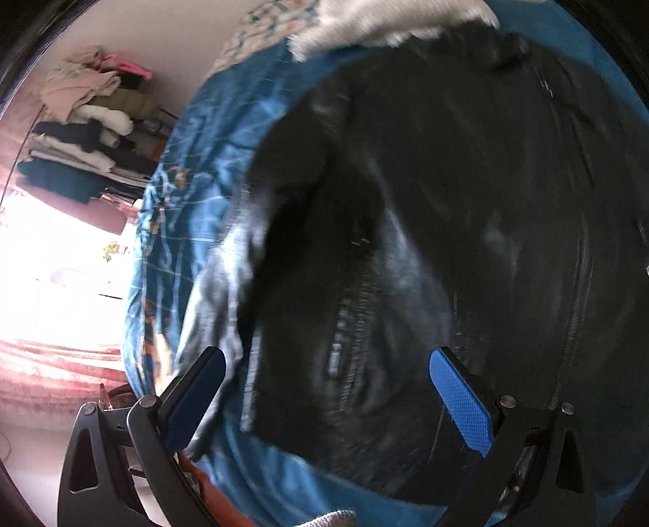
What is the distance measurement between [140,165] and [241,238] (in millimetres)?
1406

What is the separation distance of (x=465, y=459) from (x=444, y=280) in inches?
7.00

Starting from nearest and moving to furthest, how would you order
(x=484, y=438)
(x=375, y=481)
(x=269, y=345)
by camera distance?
1. (x=484, y=438)
2. (x=375, y=481)
3. (x=269, y=345)

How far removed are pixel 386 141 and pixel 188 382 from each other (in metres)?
0.302

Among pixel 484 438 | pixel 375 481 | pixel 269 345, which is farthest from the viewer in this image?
pixel 269 345

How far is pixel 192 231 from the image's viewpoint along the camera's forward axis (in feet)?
1.272

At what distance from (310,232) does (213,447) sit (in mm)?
315

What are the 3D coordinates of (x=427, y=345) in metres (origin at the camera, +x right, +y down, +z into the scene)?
(0.090, 0.067, 0.209)

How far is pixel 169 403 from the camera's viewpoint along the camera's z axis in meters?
0.068

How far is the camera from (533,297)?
0.170m

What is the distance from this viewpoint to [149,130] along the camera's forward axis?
1322mm

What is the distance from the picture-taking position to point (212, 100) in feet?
1.602

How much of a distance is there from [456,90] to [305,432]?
0.438 metres

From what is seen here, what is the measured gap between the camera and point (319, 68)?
0.331m

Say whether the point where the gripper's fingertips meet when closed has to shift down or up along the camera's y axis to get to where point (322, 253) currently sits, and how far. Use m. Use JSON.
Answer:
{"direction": "up", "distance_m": 0.056}

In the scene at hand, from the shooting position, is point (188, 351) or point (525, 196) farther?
point (188, 351)

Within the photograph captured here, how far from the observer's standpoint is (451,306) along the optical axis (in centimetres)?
20.6

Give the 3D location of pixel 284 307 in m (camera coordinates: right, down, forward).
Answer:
(-0.050, 0.039, 0.275)

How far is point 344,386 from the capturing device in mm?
227

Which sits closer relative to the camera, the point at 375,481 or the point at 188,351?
the point at 375,481

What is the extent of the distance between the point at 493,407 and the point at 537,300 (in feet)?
0.562

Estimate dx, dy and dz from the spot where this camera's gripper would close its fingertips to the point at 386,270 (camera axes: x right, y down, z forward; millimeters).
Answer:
(56, -36, 111)

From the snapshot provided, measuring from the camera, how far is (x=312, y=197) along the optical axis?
0.982ft

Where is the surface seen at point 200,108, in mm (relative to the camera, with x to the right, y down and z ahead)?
(-350, -447, 509)

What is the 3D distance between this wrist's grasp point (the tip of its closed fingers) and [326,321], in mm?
127

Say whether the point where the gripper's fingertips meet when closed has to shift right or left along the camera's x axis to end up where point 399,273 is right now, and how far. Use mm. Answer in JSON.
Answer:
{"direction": "right", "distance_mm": 68}
